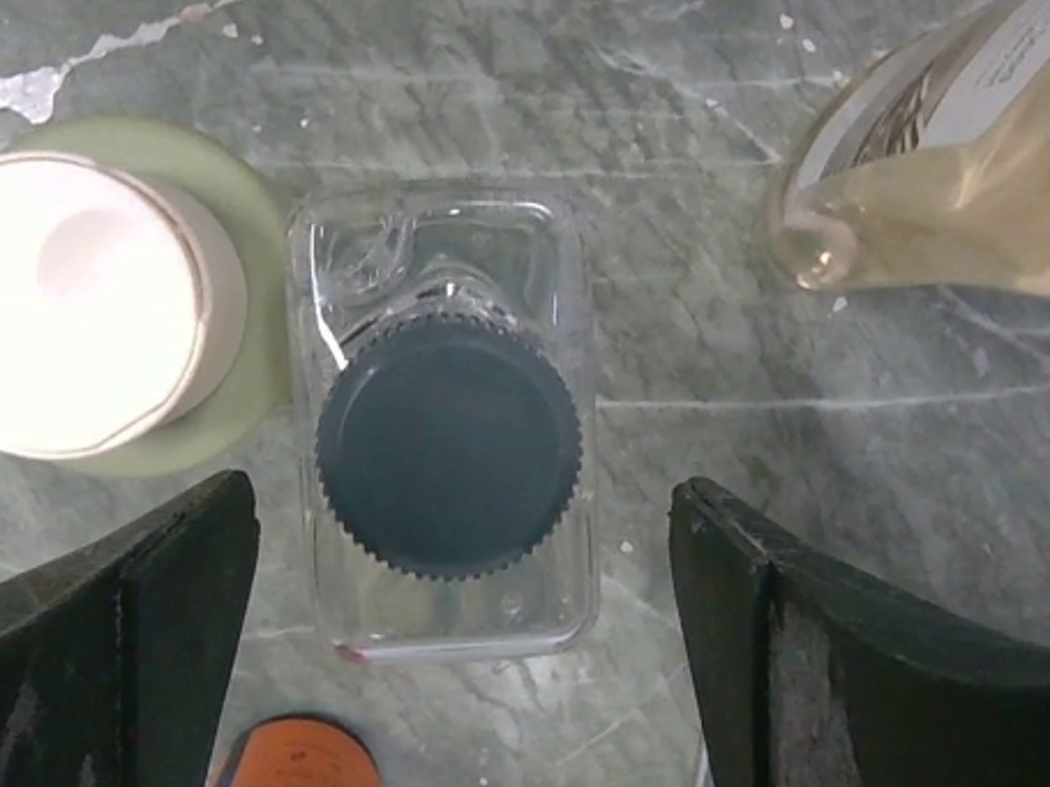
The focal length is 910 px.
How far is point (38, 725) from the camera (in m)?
0.075
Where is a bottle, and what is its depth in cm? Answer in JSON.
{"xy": [1030, 151], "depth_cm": 16.3}
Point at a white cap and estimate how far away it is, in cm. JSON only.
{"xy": [68, 296], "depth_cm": 13.6}
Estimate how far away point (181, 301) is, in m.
0.138
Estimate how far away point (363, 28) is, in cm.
28.3
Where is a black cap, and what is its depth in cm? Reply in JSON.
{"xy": [446, 432], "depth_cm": 11.8}
